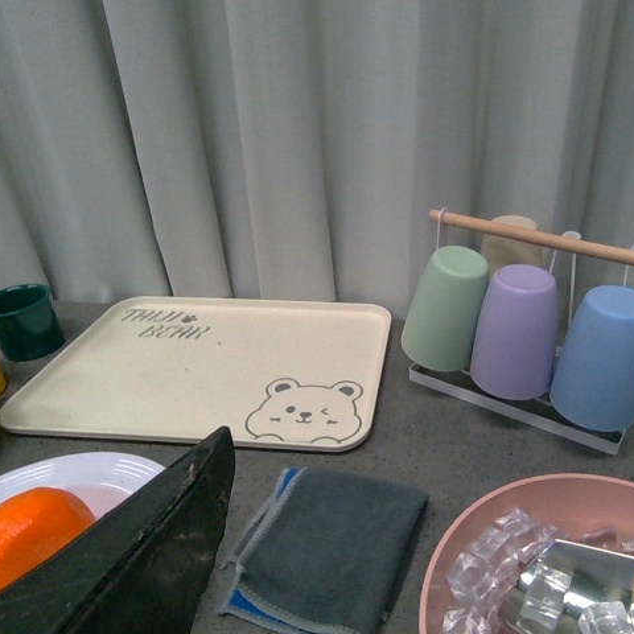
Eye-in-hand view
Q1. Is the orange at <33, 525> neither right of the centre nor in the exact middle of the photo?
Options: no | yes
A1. yes

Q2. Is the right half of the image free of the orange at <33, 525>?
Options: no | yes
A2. yes

